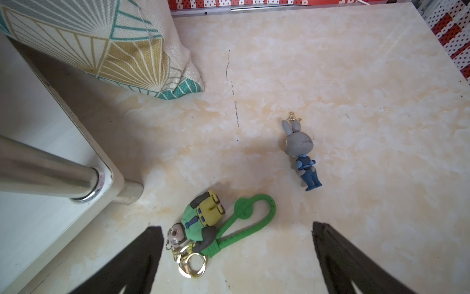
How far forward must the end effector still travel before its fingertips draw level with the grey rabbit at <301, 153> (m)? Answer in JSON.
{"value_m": 0.110}
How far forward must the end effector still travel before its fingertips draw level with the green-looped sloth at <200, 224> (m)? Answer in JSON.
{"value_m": 0.057}
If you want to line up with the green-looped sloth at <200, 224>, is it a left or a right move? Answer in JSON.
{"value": "left"}
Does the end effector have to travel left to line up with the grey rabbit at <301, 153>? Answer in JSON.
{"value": false}
